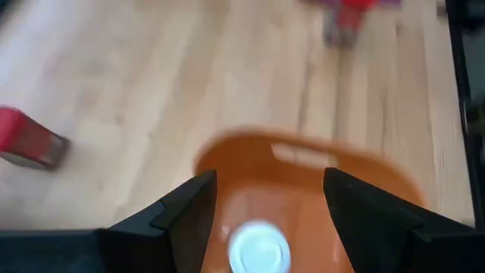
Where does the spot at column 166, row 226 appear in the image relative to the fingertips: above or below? below
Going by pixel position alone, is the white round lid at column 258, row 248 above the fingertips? no
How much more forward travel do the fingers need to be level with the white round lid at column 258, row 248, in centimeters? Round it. 5
